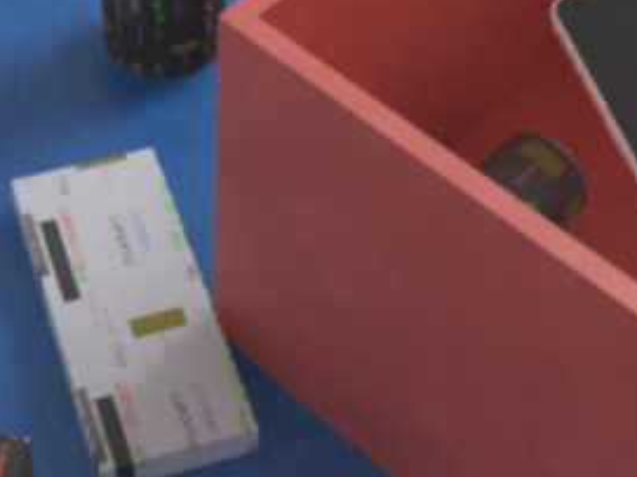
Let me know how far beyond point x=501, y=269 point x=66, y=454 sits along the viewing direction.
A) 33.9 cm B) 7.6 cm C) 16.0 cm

C)

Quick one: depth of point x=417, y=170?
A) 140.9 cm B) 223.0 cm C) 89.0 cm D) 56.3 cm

D)

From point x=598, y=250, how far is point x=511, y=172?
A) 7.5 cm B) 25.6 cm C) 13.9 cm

A)

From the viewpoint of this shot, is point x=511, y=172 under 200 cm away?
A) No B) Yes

B)

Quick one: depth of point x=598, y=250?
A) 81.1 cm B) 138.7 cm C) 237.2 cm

A)

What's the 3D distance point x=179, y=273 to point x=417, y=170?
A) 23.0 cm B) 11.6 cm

A)

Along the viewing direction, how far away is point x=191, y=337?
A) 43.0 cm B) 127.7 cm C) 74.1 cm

C)

